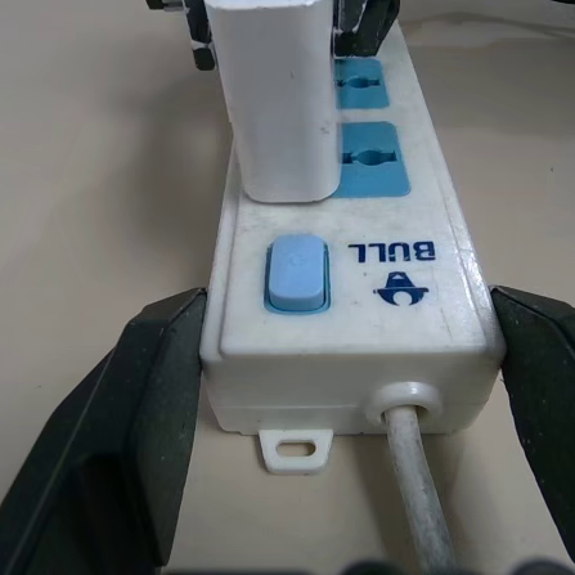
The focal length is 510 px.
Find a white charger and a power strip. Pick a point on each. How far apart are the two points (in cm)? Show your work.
White charger: at (273, 80), depth ≈ 9.8 cm
Power strip: at (355, 297), depth ≈ 10.1 cm
Difference in the image plane ≈ 4.5 cm
Depth difference = 10.1 - 9.8 = 0.3 cm
Distance = √(difference in the image plane² + depth difference²) = √(4.5² + 0.3²) = 4.5 cm
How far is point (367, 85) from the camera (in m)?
0.167
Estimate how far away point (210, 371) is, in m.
0.096
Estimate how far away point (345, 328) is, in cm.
9.6
